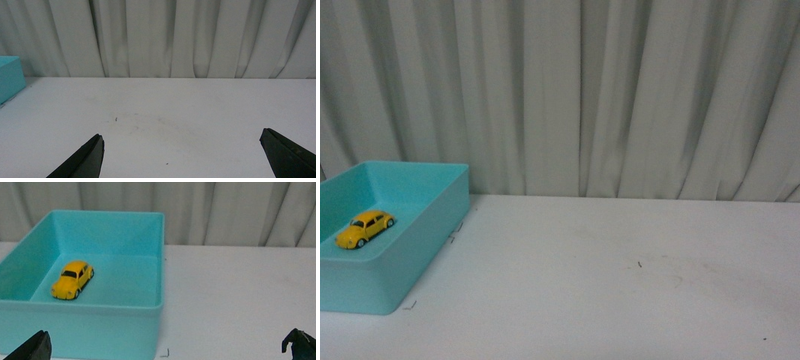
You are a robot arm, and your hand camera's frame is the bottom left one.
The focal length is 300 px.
Next: overall length of the beetle at x=73, y=280. (Unit: inches) Number only.
=> 3.3
Work out how far the beetle at x=73, y=280 is from the camera's viewpoint. (Unit: inches) Number only.
=> 20.1
How wide do my fingers need to spread to hold the beetle at x=73, y=280 (inches)? Number only.
=> 1.8
